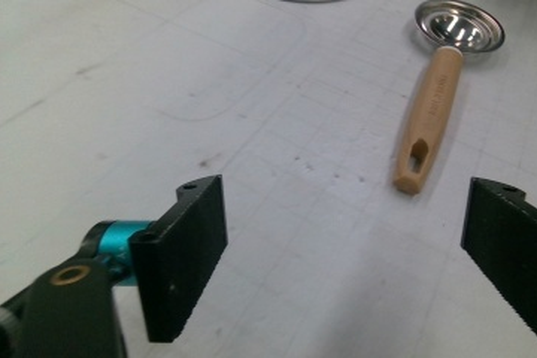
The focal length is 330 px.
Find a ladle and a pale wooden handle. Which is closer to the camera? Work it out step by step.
Ladle: pixel (458, 26), depth ≈ 26.8 cm
Pale wooden handle: pixel (428, 117), depth ≈ 19.2 cm
Comparison: 19.2 < 26.8
Closer: pale wooden handle
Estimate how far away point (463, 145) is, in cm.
20.5
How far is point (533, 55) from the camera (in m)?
0.268
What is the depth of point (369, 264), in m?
0.156
